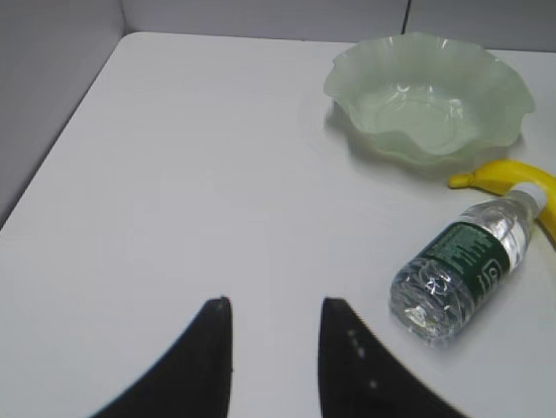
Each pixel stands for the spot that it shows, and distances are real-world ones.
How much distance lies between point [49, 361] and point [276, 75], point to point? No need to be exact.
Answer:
About 43 centimetres
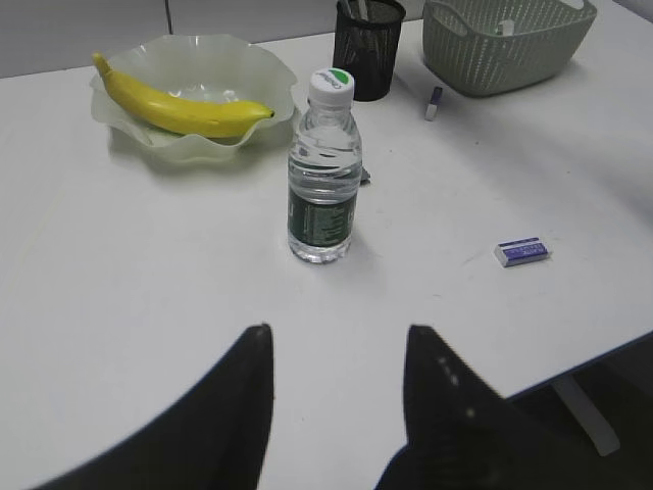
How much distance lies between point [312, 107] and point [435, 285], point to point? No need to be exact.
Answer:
About 20 centimetres
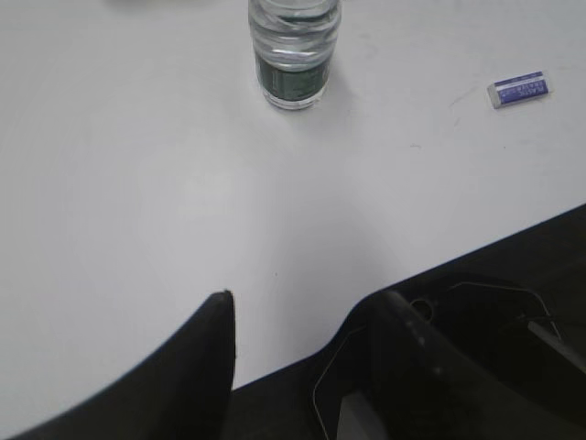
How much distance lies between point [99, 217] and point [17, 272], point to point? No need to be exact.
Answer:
About 7 centimetres
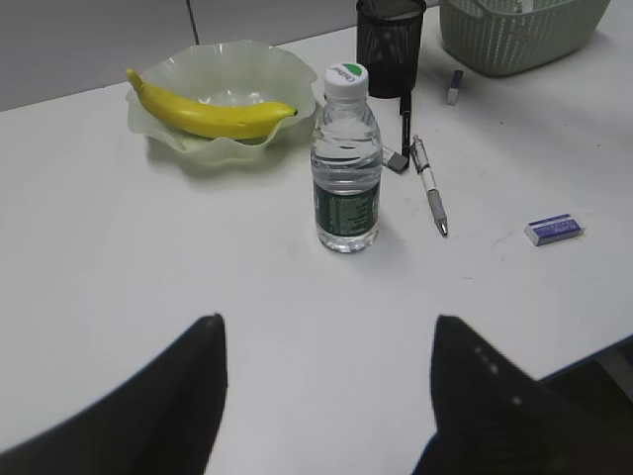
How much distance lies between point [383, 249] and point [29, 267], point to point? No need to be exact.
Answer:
About 33 centimetres
